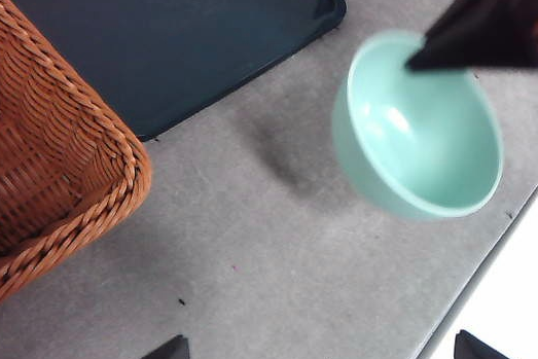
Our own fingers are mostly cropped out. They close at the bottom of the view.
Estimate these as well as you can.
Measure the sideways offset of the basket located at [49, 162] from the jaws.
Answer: I'd say 17.7 centimeters left.
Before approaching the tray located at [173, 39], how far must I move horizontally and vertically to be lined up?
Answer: Slide 12.1 centimeters left and 8.5 centimeters up.
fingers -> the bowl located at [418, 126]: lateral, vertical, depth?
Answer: To get to the bowl: 7.2 centimeters right, 2.3 centimeters up and 26.4 centimeters forward.
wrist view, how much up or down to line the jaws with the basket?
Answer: Target offset 0.9 centimeters up.
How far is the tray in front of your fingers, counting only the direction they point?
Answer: About 30.0 centimeters along the axis.
